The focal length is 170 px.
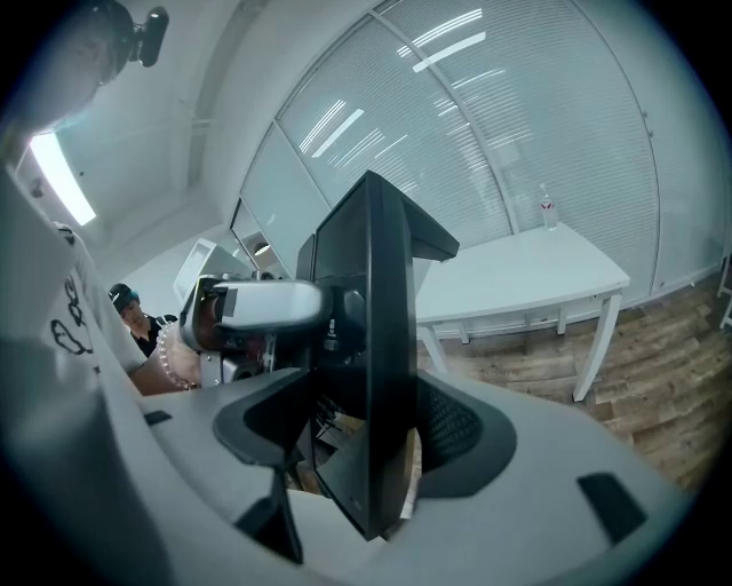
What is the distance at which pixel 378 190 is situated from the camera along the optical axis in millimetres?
100

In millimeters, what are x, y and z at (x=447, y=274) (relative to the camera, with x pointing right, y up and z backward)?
(423, 80, -849)

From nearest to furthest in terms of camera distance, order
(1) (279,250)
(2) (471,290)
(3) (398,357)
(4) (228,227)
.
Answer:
1. (3) (398,357)
2. (2) (471,290)
3. (1) (279,250)
4. (4) (228,227)

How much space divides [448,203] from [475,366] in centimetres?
111.4

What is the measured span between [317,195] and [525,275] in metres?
1.433

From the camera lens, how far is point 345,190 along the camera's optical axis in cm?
114.7

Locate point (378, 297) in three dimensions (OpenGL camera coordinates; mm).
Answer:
(6, -4, -88)

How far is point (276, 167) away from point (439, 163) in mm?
1377

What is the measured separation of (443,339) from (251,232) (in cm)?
281.2

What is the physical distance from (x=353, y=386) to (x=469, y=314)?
580 mm

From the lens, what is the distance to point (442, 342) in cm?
142.5

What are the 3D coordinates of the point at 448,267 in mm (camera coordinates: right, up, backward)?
(458, 124, -904)

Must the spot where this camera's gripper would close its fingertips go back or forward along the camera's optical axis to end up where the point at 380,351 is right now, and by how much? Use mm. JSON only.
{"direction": "back", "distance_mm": 22}

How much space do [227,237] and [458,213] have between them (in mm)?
3110

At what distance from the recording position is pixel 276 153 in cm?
118.8

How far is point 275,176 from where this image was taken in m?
1.340

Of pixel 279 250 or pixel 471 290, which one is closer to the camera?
pixel 471 290

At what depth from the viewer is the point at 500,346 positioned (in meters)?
1.060

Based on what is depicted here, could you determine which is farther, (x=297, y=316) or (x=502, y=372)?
(x=502, y=372)

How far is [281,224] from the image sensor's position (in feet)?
5.455

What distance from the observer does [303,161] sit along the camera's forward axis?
3.739ft

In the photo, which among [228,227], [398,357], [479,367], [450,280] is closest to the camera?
[398,357]

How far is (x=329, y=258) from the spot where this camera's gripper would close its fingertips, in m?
0.079

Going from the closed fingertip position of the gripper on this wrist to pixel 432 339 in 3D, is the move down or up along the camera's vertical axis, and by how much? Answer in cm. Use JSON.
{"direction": "down", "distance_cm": 17.8}

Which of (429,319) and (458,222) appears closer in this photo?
(429,319)

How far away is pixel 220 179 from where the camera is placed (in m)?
1.706

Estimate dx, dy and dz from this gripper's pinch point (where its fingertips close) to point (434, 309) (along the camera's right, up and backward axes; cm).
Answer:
(28.0, -2.8, -56.3)
